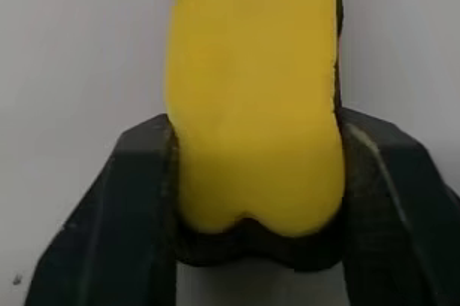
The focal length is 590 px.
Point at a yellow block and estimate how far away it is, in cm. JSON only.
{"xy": [256, 78], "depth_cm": 9.2}
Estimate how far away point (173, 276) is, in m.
0.072
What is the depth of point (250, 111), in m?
0.089
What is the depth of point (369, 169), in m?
0.074
